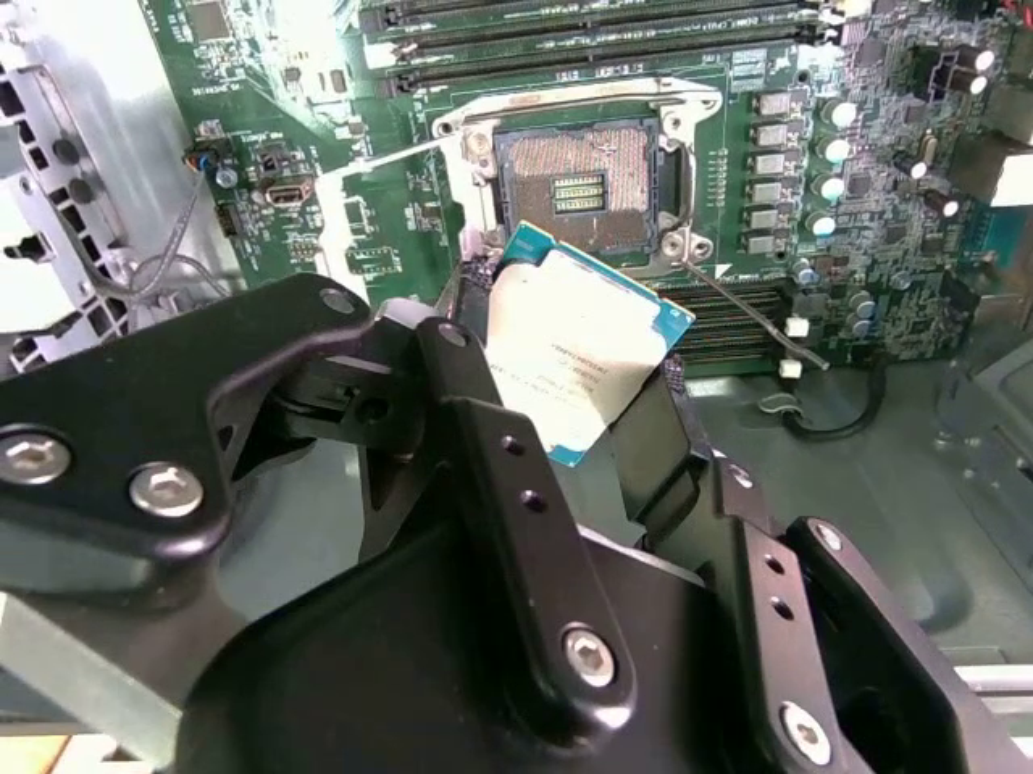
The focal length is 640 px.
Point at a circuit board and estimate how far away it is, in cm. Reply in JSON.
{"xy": [798, 202], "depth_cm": 24.2}
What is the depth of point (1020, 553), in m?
0.195
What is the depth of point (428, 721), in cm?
5.7
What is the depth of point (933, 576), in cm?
19.4
